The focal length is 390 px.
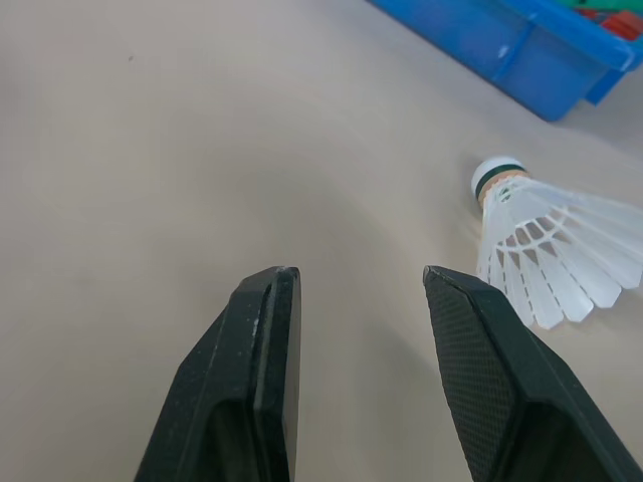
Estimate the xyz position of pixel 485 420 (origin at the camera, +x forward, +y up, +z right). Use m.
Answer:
(0.065, -0.030, 0.027)

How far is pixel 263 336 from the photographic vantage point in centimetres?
6.5

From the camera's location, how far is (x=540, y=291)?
17.4cm

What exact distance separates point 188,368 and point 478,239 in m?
0.167

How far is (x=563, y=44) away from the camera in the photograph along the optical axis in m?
0.229

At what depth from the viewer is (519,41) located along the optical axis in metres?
0.243

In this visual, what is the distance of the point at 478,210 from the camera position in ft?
0.676

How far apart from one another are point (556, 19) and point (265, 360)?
0.826 feet

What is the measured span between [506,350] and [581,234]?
0.492 feet

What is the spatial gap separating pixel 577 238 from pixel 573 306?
3.2cm

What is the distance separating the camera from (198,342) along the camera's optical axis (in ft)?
0.215

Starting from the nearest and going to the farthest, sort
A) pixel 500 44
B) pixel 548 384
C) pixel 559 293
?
pixel 548 384 < pixel 559 293 < pixel 500 44

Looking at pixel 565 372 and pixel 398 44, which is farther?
pixel 398 44

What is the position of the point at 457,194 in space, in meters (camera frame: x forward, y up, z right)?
(0.209, 0.025, 0.071)

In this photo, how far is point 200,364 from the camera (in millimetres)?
62

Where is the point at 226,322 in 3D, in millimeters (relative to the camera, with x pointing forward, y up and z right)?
(68, -14, -16)

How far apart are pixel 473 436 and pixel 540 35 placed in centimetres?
25.0

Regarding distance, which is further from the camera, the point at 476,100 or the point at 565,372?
the point at 476,100

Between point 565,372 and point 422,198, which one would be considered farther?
point 422,198

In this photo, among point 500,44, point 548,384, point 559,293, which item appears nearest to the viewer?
point 548,384

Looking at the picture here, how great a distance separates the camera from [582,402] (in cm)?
5.8

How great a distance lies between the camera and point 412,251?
0.179 m

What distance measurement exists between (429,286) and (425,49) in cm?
25.8
